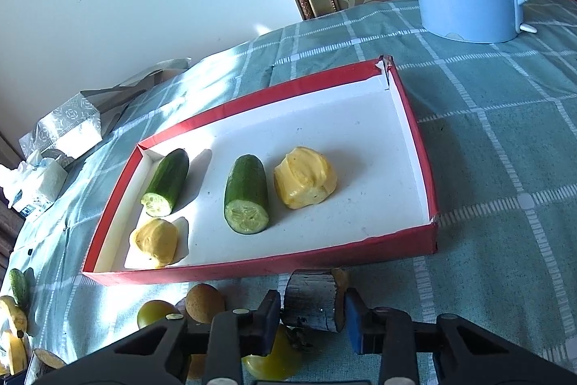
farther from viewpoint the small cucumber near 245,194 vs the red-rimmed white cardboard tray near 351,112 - The red-rimmed white cardboard tray.
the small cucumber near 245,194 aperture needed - 3.2 cm.
